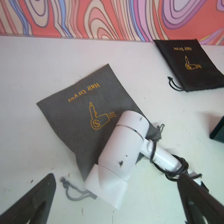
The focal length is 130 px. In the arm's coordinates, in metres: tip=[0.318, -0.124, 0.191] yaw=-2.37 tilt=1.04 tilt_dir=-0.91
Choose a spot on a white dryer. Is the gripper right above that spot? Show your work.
White dryer: at (122, 147)
Going straight down, the gripper lands at: (101, 188)
Error right in the picture ≈ 0.032 m
Error up in the picture ≈ 0.058 m
Picture right, in the arm's axes = (cos(yaw), sin(yaw)) = (cos(-2.37), sin(-2.37)) = (-0.717, -0.697)
Picture up, in the arm's axes = (-sin(yaw), cos(yaw)) = (0.697, -0.717)
Move = error right × picture right + error up × picture up = 0.032 × (-0.717, -0.697) + 0.058 × (0.697, -0.717) = (0.017, -0.064) m
Target = tip + move = (0.318, -0.124) + (0.017, -0.064) = (0.335, -0.188) m
Distance to move = √(0.017² + (-0.064)²) = 0.066 m
Lined up (within 0.02 m)? 0.066 ≥ 0.02, so no
